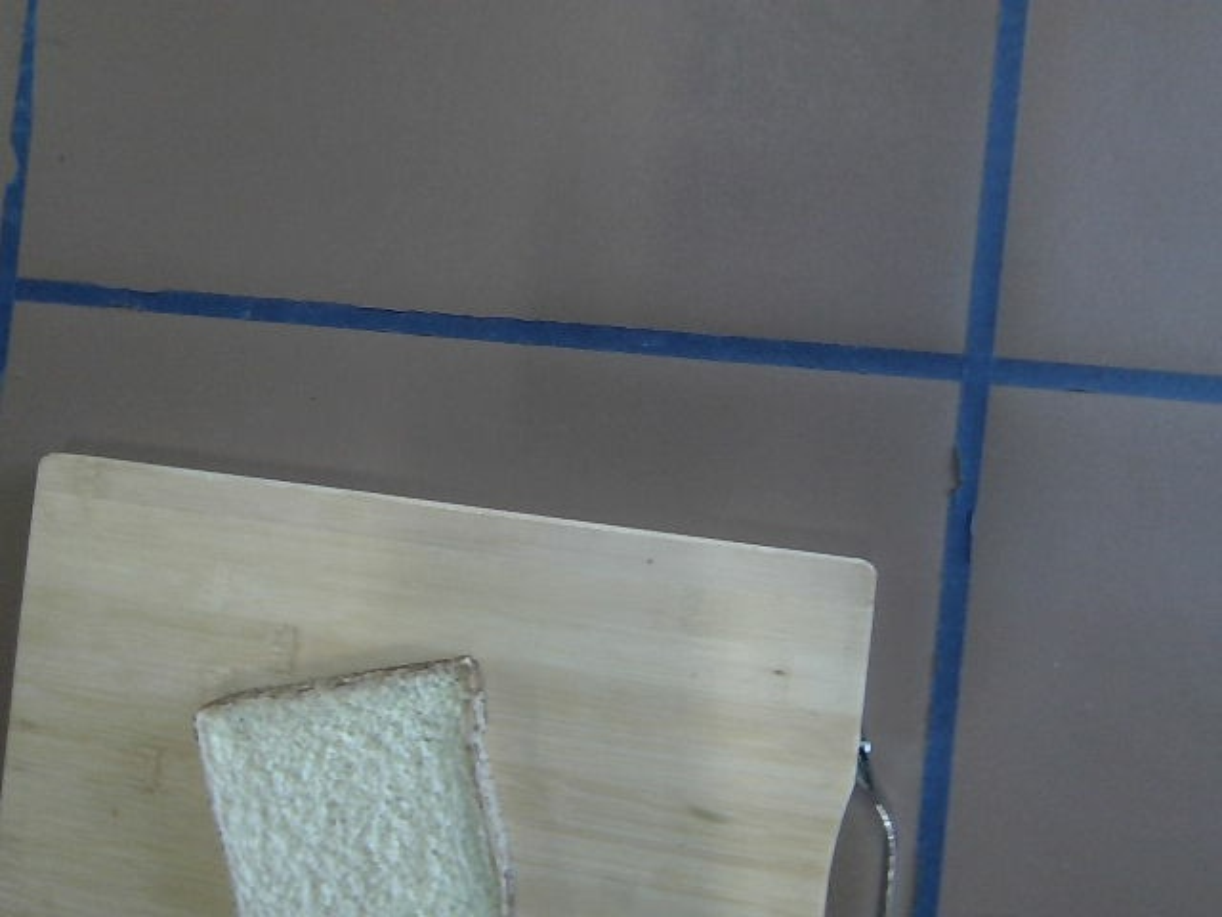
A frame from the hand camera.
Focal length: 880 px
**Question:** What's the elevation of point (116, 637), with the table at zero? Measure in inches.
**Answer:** 0.6

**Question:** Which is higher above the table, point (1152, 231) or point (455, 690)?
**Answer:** point (455, 690)

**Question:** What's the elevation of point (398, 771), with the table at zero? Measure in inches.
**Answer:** 1.0

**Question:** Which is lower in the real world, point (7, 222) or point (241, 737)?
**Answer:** point (7, 222)

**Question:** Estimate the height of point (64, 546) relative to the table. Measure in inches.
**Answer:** 0.6

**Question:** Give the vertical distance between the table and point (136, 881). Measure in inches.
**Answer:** 0.6

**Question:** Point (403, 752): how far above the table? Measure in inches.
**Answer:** 1.0

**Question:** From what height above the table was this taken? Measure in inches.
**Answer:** 13.5

